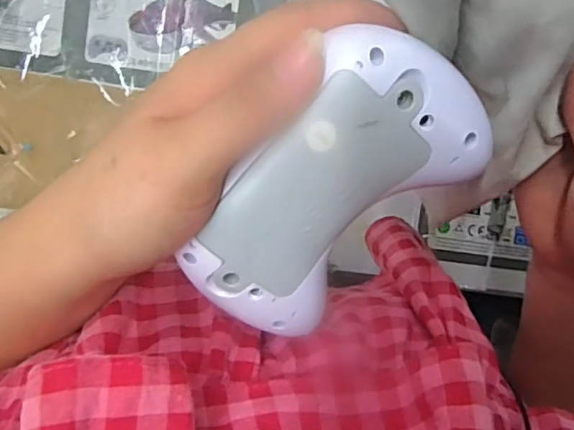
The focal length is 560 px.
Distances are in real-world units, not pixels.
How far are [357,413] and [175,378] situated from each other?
8.1cm

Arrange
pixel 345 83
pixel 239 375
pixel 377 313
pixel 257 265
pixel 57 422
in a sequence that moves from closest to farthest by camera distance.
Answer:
pixel 57 422
pixel 345 83
pixel 257 265
pixel 239 375
pixel 377 313

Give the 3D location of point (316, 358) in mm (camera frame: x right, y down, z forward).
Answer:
(12, 57, 224)

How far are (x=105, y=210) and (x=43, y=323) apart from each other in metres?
0.06

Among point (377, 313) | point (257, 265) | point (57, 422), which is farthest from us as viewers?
point (377, 313)

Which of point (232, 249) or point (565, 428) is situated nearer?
point (232, 249)

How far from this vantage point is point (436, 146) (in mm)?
176

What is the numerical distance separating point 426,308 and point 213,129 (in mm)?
133

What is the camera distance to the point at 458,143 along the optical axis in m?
0.18

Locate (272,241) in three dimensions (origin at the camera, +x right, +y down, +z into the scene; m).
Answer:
(-0.005, 0.009, 0.182)

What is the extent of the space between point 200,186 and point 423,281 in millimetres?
136

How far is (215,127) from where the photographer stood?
156 millimetres

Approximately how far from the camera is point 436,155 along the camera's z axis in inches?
7.00

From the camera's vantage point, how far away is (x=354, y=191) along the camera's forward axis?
18.0 centimetres

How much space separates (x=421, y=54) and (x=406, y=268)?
4.71 inches

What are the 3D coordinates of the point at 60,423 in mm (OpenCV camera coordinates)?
(-55, 50, 135)

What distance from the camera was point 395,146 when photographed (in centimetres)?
17.3

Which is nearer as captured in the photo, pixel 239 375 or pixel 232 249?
pixel 232 249

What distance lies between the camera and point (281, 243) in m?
0.18

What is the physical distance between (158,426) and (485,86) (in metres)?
0.15

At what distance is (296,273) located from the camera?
191 mm

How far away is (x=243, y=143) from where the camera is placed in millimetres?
159

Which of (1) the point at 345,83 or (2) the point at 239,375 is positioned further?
(2) the point at 239,375
